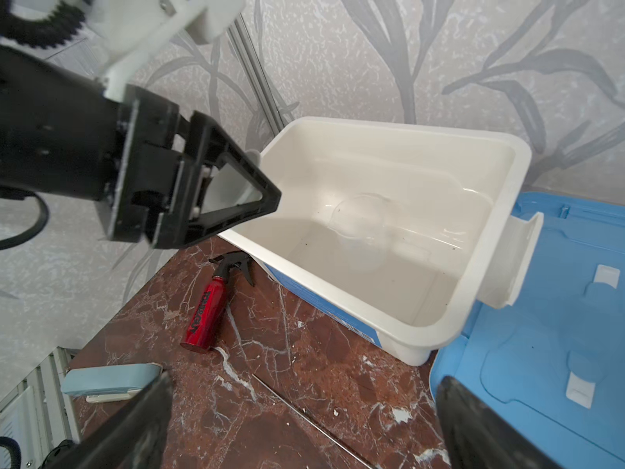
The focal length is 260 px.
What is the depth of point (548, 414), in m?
0.27
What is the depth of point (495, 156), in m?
0.28
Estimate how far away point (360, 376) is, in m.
0.35
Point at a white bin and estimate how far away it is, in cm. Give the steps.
Location: (447, 176)
Opposite edges: (278, 135), (520, 287)
Apparent size = √((520 − 278)² + (287 − 135)²) = 286 px
Actual size ≈ 35.8 cm
Depth = focal length × actual size ÷ apparent size = 260 × 35.8 ÷ 286 = 32.5 cm
